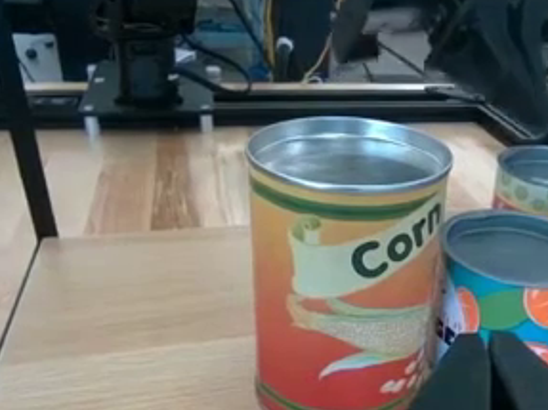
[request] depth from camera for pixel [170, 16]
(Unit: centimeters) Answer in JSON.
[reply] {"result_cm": 65.5}
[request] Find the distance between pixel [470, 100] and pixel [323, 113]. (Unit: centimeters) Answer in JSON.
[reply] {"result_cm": 19.2}
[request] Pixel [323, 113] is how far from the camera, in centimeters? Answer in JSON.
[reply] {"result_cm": 72.1}
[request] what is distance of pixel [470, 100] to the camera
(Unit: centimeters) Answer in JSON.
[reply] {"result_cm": 75.8}
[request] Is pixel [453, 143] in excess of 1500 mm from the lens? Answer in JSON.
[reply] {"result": false}
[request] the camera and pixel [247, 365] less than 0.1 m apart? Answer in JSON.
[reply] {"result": false}
